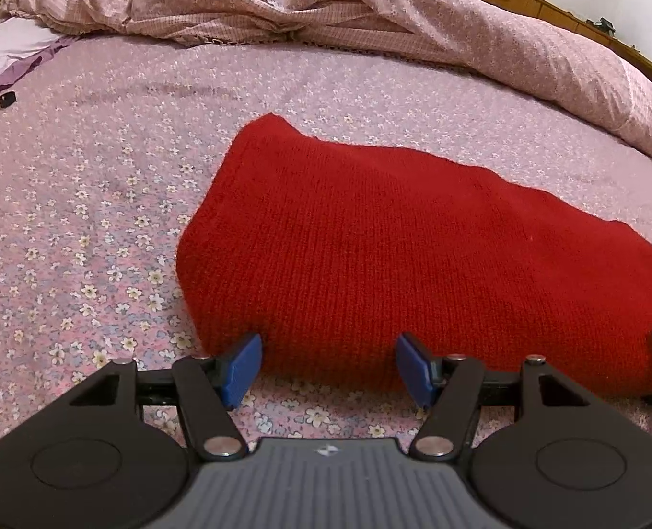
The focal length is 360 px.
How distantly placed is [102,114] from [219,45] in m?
0.285

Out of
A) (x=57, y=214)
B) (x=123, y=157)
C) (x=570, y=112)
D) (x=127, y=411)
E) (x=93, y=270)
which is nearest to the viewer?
(x=127, y=411)

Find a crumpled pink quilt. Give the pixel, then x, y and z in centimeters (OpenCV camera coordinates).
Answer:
(378, 18), at (9.0, -43.0, 51.5)

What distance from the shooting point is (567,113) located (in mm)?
605

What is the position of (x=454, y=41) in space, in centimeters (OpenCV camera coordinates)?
(23.8, -41.4, 54.2)

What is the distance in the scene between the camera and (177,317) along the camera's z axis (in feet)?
0.634

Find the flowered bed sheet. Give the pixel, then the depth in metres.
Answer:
(67, 222), 0.220 metres

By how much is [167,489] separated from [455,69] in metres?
0.752

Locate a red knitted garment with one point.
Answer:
[426,252]

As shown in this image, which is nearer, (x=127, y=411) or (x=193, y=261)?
(x=127, y=411)

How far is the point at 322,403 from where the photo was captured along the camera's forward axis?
0.583 feet

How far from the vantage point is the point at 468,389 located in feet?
0.268

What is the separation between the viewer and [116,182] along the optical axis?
9.98 inches

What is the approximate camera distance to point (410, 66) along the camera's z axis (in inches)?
22.00

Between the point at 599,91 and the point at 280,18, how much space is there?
0.682m

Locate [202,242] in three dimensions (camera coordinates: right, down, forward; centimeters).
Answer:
(-6.1, -1.1, 17.1)

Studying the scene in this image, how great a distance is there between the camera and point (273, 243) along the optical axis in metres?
0.179

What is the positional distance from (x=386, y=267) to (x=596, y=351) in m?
0.131

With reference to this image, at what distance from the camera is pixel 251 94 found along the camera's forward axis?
391 millimetres

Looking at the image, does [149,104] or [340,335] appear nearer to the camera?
[340,335]
